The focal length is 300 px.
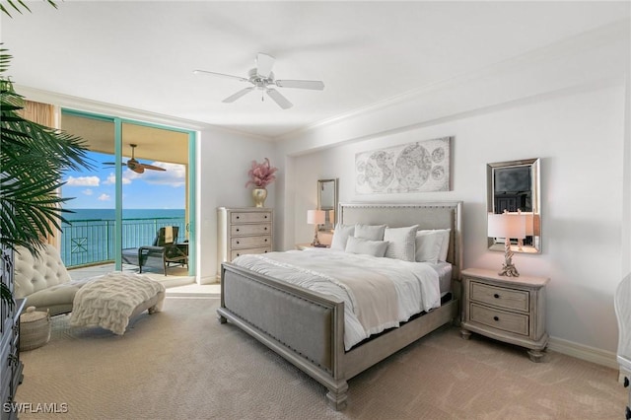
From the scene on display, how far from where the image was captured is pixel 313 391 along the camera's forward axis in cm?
222

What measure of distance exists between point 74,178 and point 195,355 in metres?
3.34

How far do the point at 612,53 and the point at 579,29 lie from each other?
35 centimetres

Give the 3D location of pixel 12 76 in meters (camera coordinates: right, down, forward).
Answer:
(-3.33, -1.47, 3.32)

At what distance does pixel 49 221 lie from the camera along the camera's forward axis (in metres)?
1.21

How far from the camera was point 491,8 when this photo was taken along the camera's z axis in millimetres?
2152

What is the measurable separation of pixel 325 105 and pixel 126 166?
10.7 feet

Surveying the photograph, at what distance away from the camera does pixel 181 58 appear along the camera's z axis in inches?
114

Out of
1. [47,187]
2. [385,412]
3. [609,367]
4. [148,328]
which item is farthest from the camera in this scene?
[148,328]

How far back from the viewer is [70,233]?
4.66 metres

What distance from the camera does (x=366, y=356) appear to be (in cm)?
230

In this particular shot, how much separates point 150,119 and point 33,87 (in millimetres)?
1359

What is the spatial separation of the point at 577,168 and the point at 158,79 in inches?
171

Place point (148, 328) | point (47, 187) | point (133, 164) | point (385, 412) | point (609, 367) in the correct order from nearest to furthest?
point (47, 187)
point (385, 412)
point (609, 367)
point (148, 328)
point (133, 164)

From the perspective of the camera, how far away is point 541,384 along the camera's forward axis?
91.7 inches

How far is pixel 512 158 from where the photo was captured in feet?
10.4

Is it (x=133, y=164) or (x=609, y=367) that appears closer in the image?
(x=609, y=367)

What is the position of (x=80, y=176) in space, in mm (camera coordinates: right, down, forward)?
(-3395, -477, 4367)

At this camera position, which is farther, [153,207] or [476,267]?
[153,207]

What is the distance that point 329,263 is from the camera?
125 inches

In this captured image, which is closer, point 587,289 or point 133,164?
point 587,289

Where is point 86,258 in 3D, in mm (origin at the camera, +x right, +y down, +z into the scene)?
(-3653, 778, 4820)

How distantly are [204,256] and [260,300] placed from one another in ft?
9.43
